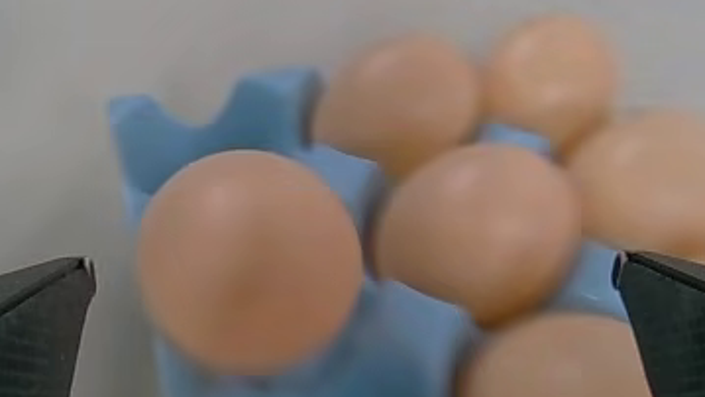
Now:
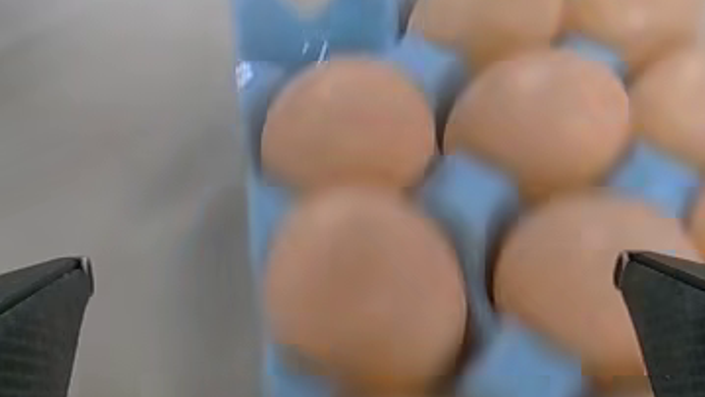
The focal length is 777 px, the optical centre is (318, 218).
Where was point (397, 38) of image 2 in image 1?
[304, 144]
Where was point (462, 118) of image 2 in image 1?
[391, 233]
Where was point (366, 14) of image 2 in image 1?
[264, 119]
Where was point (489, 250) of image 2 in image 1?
[448, 391]
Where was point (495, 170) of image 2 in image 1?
[438, 290]
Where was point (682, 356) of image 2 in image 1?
on the gripper
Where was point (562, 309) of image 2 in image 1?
out of view
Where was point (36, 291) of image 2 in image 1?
on the gripper
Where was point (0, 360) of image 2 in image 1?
on the gripper
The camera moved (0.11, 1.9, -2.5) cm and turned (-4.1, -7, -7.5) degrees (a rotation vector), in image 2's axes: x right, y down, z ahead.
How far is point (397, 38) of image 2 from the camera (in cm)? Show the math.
Same point in image 1: (304, 144)
Lens distortion: small
Without the rotation = (304, 144) rotated by (4.1, 7, 7.5) degrees = (413, 92)
Parallax in y = 92 - 38 = 54 px
Pixels from centre = 92 - 218 = -126 px
Depth = (focal length × move down - pixels from centre × move ahead) / parallax = (777 × 1.9 - (-126) × (-2.5)) / 54 = (1476.3 - 315) / 54 = 1161.3 / 54 = 21.5 cm
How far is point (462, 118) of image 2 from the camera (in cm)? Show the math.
Same point in image 1: (391, 233)
Lens distortion: small
Without the rotation = (391, 233) rotated by (4.1, 7, 7.5) degrees = (489, 193)
Parallax in y = 193 - 118 = 75 px
Pixels from centre = 193 - 218 = -25 px
Depth = (focal length × move down - pixels from centre × move ahead) / parallax = (777 × 1.9 - (-25) × (-2.5)) / 75 = (1476.3 - 62.5) / 75 = 1413.8 / 75 = 18.9 cm
